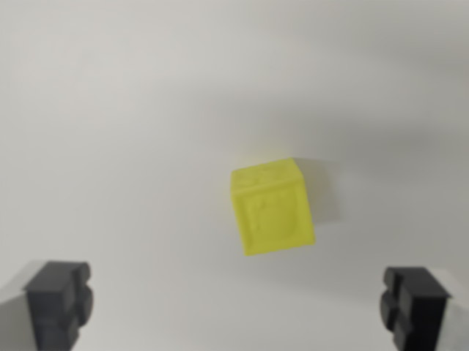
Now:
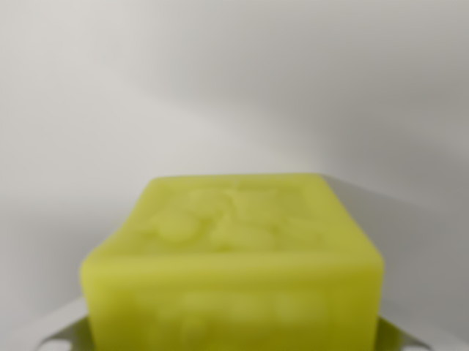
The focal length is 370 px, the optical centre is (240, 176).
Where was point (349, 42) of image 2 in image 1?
[293, 110]
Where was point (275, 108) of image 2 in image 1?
[273, 137]
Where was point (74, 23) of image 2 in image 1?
[200, 124]
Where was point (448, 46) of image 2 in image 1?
[326, 104]
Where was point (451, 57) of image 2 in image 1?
[329, 108]
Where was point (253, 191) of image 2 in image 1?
[271, 167]
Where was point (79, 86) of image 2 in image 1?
[204, 144]
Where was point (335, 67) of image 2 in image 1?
[290, 119]
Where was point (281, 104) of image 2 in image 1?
[274, 135]
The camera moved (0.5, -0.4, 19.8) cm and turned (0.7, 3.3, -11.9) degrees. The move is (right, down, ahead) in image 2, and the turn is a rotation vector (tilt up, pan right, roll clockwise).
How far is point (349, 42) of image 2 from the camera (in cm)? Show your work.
Match in image 1: (293, 110)
Lens distortion: small
Corrected for the turn = (293, 110) rotated by (-0.7, -3.3, 11.9) degrees = (283, 125)
Disparity in y = 125 - 42 = 83 px
Pixels from centre = 125 - 176 = -51 px
Depth = (focal length * move down - pixels from centre * move ahead) / disparity = (370 * (-0.4) - (-51) * 19.8) / 83 = (-148 - (-1009.8)) / 83 = 861.8 / 83 = 10.4 cm
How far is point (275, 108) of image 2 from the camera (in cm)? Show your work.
Match in image 1: (273, 137)
Lens distortion: small
Corrected for the turn = (273, 137) rotated by (-0.7, -3.3, 11.9) degrees = (259, 147)
Disparity in y = 147 - 108 = 39 px
Pixels from centre = 147 - 176 = -29 px
Depth = (focal length * move down - pixels from centre * move ahead) / disparity = (370 * (-0.4) - (-29) * 19.8) / 39 = (-148 - (-574.2)) / 39 = 426.2 / 39 = 10.9 cm
